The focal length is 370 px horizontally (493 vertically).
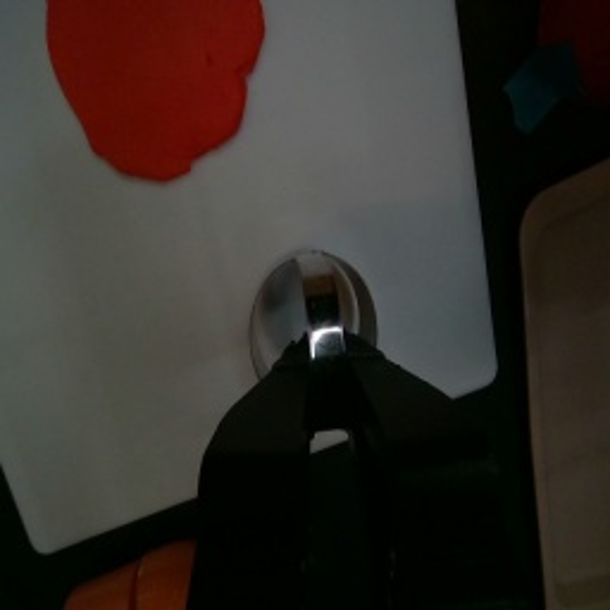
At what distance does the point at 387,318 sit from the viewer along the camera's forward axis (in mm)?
209

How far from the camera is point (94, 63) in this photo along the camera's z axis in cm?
17.1

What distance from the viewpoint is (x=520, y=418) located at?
244 millimetres

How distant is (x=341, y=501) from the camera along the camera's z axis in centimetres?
23.9

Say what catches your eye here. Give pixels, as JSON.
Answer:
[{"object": "round metal cutter", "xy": [315, 303]}, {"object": "flat red dough", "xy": [160, 82]}, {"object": "white cutting board", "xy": [96, 334]}]

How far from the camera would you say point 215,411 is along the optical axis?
0.676 ft

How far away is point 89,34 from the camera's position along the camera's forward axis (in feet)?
0.558
